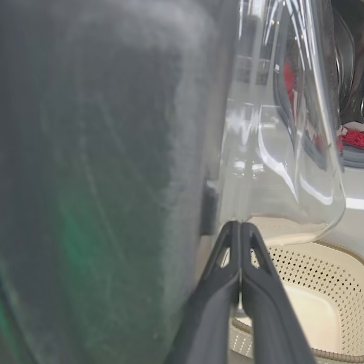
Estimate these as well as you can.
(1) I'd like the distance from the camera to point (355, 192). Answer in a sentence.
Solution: The range from the camera to point (355, 192) is 41.4 cm.
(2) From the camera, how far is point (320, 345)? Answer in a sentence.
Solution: Looking through the camera, point (320, 345) is about 41.6 cm away.
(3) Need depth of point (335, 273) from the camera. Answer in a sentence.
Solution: In camera coordinates, point (335, 273) has a depth of 45.7 cm.
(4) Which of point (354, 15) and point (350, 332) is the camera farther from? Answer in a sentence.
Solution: In this photo, of point (354, 15) and point (350, 332), the more distant one is point (354, 15).
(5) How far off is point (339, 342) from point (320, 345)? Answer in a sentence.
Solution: Between point (320, 345) and point (339, 342), the distance is 4.0 cm.
